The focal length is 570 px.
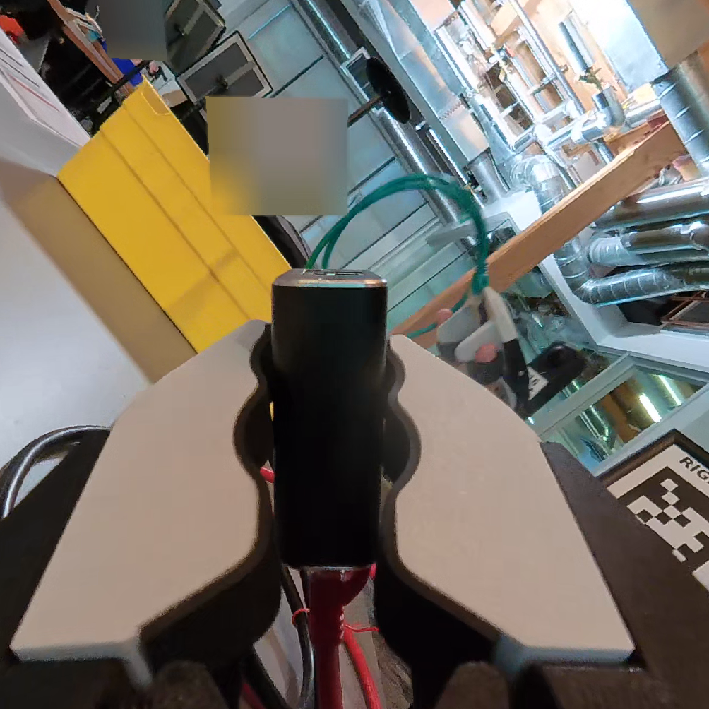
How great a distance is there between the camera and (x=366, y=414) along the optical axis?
0.110m

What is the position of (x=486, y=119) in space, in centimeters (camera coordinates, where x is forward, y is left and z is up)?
(474.4, -106.3, 189.4)

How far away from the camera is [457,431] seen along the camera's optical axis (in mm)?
94

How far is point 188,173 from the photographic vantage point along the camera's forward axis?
1.433 ft

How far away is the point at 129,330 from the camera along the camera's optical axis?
1.147 feet

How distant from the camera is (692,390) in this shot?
391.7cm

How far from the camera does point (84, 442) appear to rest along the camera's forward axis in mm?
92

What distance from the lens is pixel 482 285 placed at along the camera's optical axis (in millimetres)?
534

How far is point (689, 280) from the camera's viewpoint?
136.77 inches

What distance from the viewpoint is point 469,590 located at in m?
0.068
